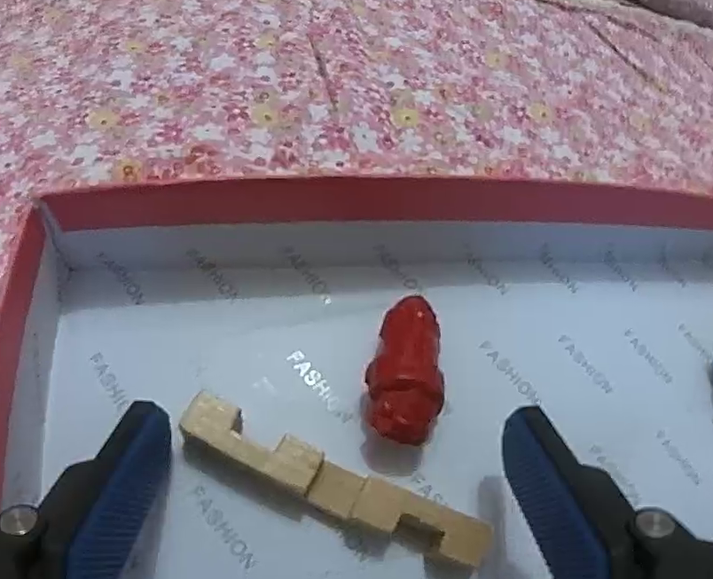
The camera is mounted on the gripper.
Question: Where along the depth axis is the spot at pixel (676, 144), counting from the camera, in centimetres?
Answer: roughly 24.5 cm

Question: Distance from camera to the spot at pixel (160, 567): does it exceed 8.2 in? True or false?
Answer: false

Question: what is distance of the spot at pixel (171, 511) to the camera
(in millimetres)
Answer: roughly 115 mm

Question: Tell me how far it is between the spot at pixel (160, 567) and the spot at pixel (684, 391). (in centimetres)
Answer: roughly 16.2 cm

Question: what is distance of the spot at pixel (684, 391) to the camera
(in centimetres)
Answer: roughly 15.4 cm

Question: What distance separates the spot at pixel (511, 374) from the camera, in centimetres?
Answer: roughly 14.8 cm

